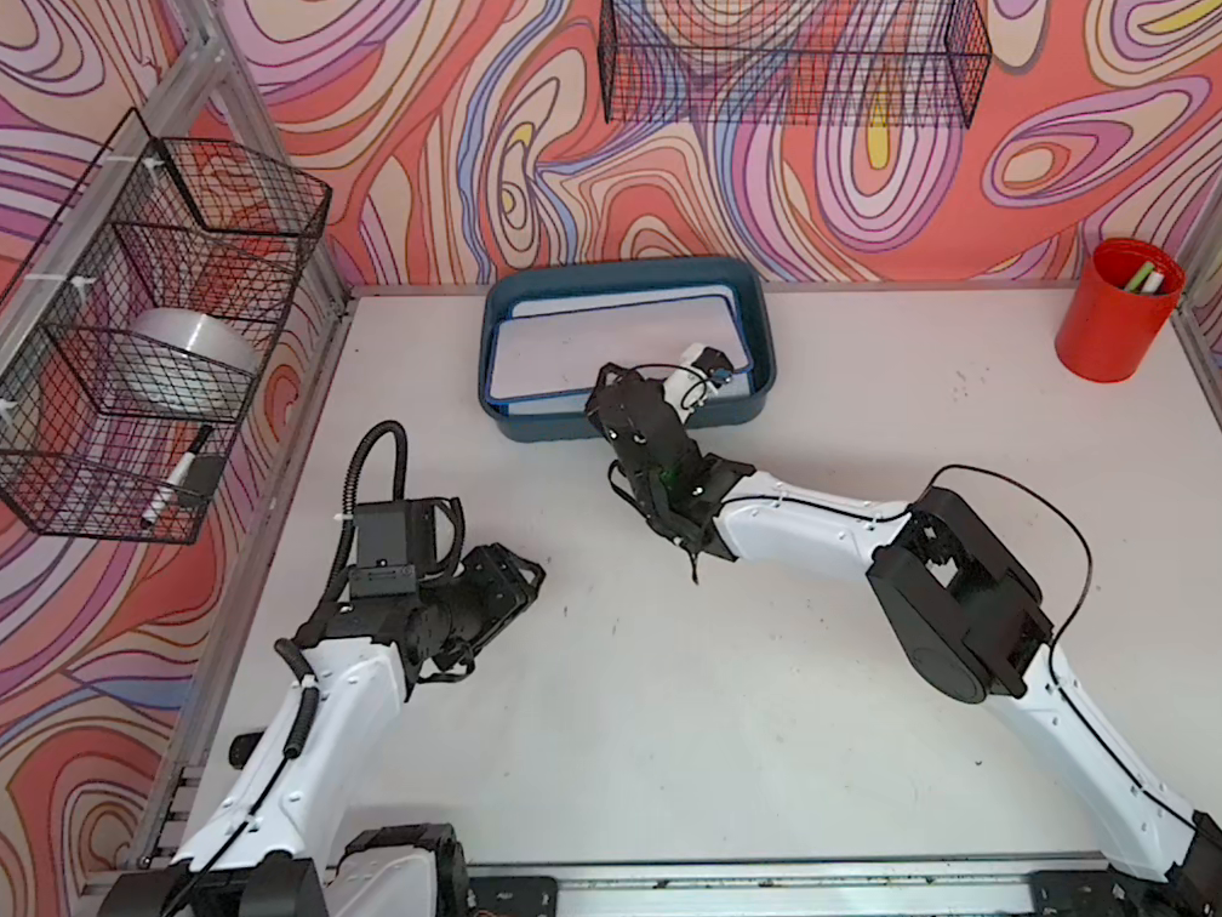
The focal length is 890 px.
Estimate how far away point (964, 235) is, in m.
1.211
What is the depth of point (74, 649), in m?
0.773
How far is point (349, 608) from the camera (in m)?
0.620
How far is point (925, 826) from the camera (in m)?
0.823
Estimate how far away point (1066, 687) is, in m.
0.632
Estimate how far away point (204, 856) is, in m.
0.430
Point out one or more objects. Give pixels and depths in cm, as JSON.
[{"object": "silver tape roll", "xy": [213, 358], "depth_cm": 71.0}, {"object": "left wire basket", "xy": [115, 368], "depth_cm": 71.6}]
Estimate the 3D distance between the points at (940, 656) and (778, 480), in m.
0.205
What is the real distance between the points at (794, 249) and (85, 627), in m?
0.892
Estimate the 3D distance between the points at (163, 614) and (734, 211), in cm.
78.9
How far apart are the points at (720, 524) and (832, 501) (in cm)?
10.6
